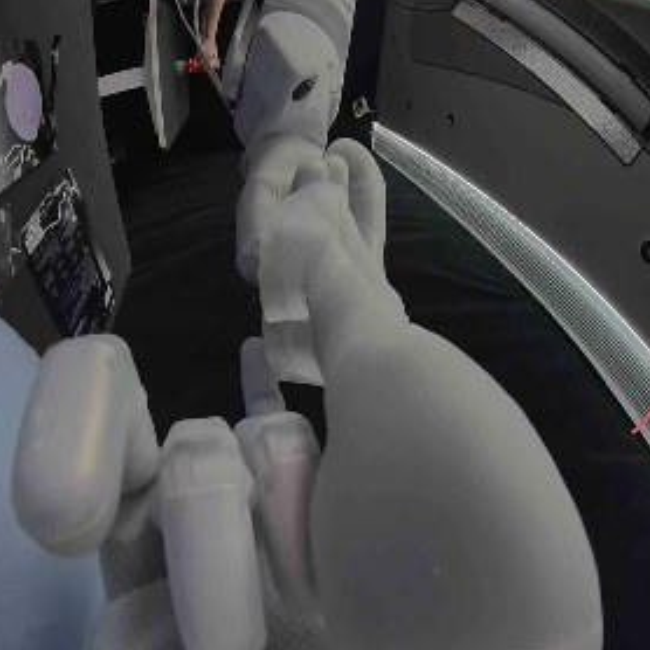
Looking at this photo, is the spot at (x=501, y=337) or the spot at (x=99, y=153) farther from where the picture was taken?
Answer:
the spot at (x=501, y=337)
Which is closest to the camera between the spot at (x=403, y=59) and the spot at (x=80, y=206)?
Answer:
the spot at (x=80, y=206)
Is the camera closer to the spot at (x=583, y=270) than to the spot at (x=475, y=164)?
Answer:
yes
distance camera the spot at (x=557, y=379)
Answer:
109 centimetres
